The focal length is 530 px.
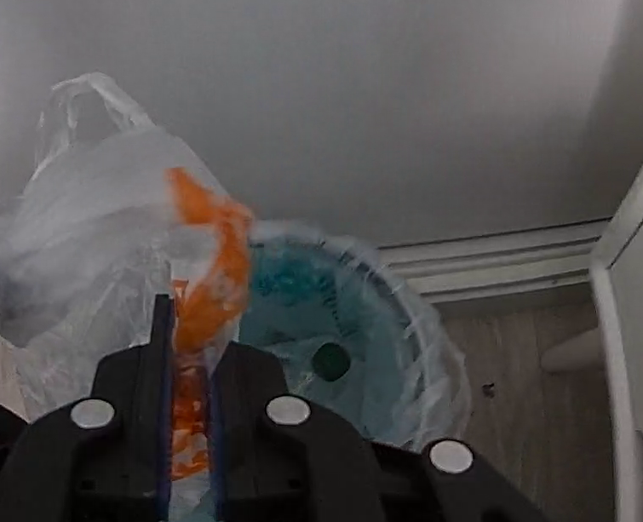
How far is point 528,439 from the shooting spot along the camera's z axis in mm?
597

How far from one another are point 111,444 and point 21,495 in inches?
0.66

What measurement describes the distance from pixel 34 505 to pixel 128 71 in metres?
0.38

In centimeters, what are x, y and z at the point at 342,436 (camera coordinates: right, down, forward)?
(0.4, 2.5, 7.3)

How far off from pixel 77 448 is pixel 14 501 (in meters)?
0.01

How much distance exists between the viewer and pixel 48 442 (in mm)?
60

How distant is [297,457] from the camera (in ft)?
0.23

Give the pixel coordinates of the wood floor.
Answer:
(513,356)

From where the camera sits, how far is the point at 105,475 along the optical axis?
6.1 centimetres

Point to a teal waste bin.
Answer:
(326, 305)

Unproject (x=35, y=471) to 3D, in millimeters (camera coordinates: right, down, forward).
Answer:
(-34, 28, 55)

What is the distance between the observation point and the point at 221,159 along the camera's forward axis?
47.9 centimetres

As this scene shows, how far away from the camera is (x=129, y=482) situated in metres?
0.06

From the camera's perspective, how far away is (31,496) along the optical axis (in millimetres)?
51

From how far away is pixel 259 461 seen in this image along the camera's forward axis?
0.07 meters
